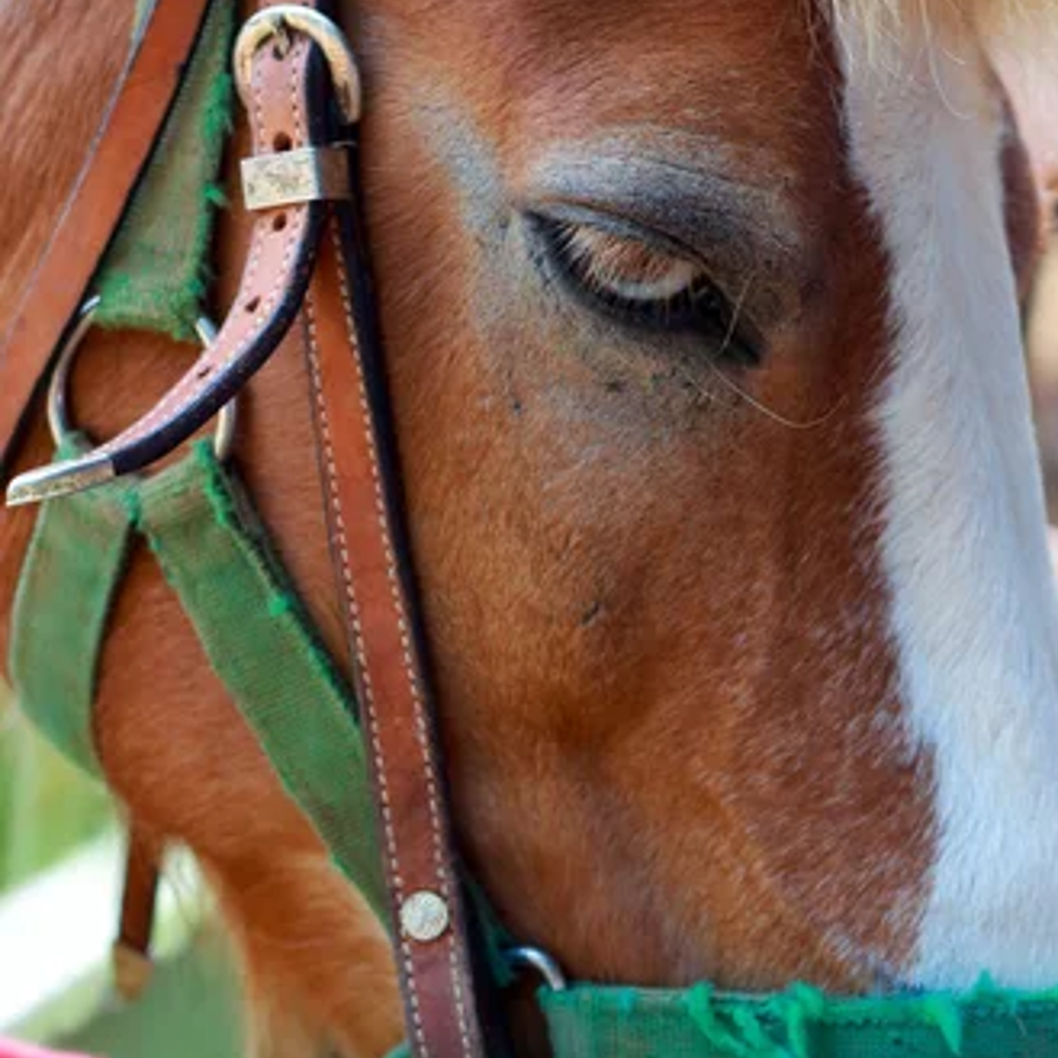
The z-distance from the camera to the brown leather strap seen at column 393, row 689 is 86 centimetres.
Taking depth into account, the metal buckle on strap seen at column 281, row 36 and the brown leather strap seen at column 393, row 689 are 17 centimetres apart.
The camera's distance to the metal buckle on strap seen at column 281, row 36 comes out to 84 centimetres.
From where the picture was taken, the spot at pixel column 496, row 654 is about 86 centimetres away.
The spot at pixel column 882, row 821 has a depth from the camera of 85 centimetres.
